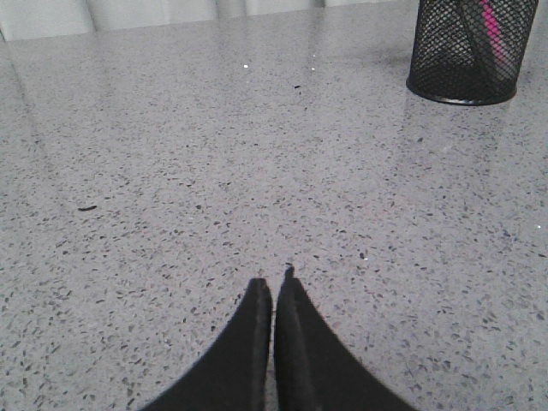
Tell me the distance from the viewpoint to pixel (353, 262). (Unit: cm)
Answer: Roughly 18.6cm.
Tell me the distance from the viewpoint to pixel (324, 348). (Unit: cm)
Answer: Roughly 7.9cm.
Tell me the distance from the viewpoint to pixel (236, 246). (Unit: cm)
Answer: Roughly 20.0cm.
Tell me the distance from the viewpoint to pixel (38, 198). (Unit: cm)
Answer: Roughly 24.3cm.
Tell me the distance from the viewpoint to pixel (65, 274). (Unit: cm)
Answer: Roughly 19.1cm.
